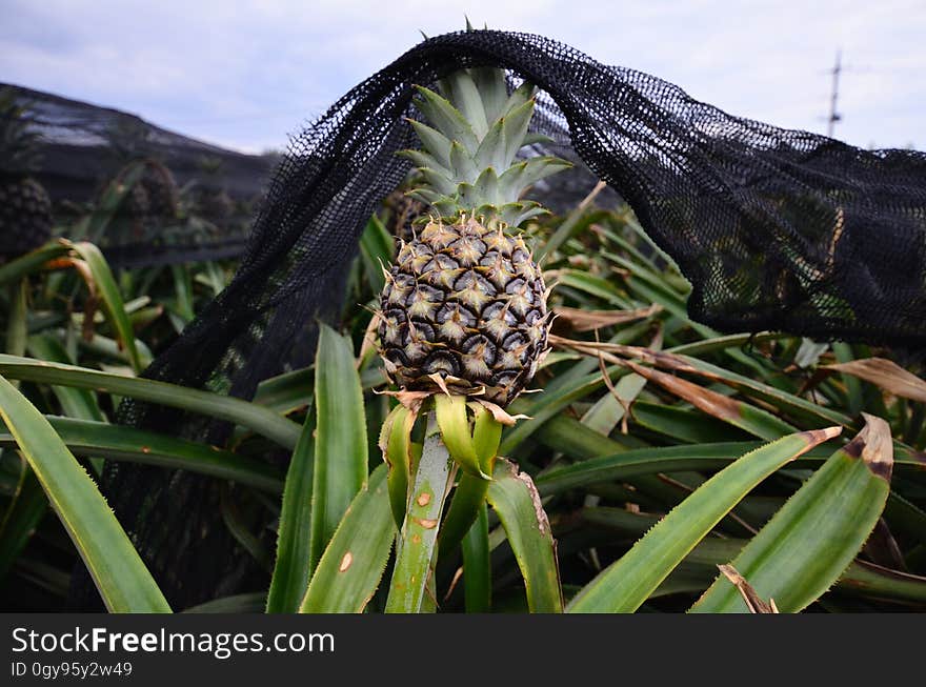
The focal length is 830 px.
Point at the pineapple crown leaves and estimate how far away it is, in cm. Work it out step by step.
Pixel: (478, 147)
Edge pixels: (457, 72), (505, 223)
Size in the image = √((505 − 457)² + (223 − 72)²) = 158 px
Actual size ≈ 12.2 cm
Depth = focal length × actual size / size in the image = 830 × 12.2 / 158 = 64.1 cm
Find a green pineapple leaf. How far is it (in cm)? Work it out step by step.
Pixel: (446, 118)
Edge pixels: (418, 91), (477, 147)
Size in the image = √((477 − 418)² + (147 − 91)²) = 81 px
Actual size ≈ 6.2 cm
Depth = focal length × actual size / size in the image = 830 × 6.2 / 81 = 63.5 cm
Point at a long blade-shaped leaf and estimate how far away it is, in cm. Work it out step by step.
Pixel: (686, 526)
Edge pixels: (579, 612), (836, 427)
Size in the image = √((836 − 579)² + (612 − 427)²) = 317 px
Actual size ≈ 22.1 cm
Depth = focal length × actual size / size in the image = 830 × 22.1 / 317 = 57.9 cm
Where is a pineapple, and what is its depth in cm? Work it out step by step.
Pixel: (469, 248)
Edge pixels: (457, 390), (482, 68)
Size in the image = √((482 − 457)² + (390 − 68)²) = 323 px
Actual size ≈ 23.0 cm
Depth = focal length × actual size / size in the image = 830 × 23.0 / 323 = 59.1 cm
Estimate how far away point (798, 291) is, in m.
0.759
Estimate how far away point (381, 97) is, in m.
0.708
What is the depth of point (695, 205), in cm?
72.9
